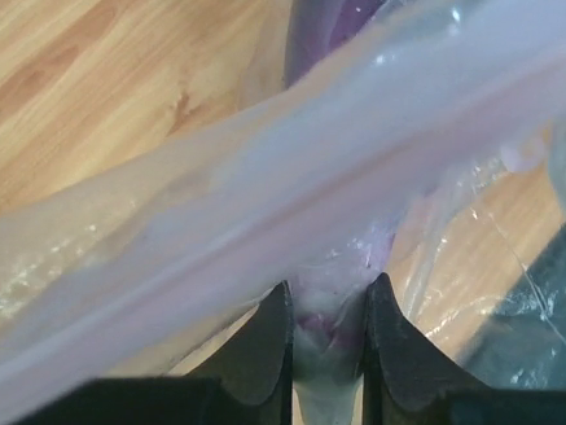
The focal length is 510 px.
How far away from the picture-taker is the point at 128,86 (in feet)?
0.89

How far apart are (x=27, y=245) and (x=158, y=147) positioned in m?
0.08

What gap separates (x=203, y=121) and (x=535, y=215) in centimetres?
20.0

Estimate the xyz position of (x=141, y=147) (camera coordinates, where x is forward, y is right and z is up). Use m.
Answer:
(0.270, -0.072, 0.034)

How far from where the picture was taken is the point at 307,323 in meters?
0.11

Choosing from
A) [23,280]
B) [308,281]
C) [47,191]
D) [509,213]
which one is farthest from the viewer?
[509,213]

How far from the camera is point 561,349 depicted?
0.929 ft

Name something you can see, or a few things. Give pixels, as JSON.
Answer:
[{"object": "zip strip", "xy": [343, 149]}]

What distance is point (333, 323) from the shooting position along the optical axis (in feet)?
0.35

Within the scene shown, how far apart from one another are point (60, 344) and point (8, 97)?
0.13 meters

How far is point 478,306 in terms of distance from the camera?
0.28m

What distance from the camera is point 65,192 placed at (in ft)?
0.82

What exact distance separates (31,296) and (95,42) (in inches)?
5.20

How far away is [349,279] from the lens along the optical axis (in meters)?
0.12

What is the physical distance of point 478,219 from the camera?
0.936 ft

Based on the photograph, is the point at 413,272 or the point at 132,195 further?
the point at 413,272

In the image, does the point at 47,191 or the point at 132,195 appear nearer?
the point at 132,195

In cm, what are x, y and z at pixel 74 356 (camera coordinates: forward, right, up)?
(22.5, -8.8, -6.2)
